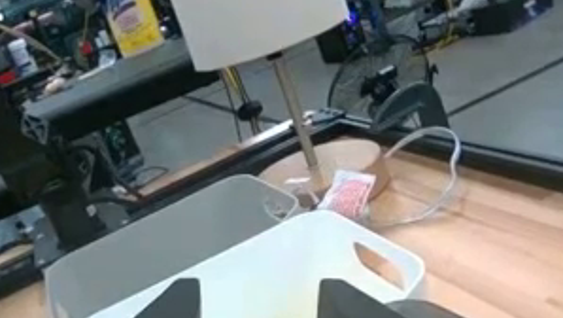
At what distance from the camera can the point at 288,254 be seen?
1.277 ft

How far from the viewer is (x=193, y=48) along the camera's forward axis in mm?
592

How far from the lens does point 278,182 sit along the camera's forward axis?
68.9 cm

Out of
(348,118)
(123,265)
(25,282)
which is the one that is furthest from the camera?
(348,118)

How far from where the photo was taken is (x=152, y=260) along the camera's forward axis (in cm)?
51.4

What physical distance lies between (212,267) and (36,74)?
3.726m

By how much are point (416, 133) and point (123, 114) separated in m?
0.542

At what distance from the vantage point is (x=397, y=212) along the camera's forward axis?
0.567m

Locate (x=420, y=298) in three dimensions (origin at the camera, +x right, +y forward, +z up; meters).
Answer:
(0.066, 0.304, -0.068)

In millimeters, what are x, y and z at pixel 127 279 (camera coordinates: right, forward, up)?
(-132, 508, -102)

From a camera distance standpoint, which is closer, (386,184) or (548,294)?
(548,294)

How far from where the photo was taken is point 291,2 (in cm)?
55.7

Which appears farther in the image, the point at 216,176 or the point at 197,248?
the point at 216,176

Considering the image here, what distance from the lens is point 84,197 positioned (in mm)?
736

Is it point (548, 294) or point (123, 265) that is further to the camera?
point (123, 265)

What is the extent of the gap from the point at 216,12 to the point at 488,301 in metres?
0.336

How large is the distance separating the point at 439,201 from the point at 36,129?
0.436m

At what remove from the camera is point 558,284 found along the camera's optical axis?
1.324 feet

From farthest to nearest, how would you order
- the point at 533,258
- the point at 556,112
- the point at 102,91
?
1. the point at 556,112
2. the point at 102,91
3. the point at 533,258

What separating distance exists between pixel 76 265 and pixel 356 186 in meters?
0.249

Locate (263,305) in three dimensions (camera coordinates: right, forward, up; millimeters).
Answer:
(-12, 383, -92)

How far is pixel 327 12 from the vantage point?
572mm

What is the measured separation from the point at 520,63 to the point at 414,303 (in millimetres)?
3616
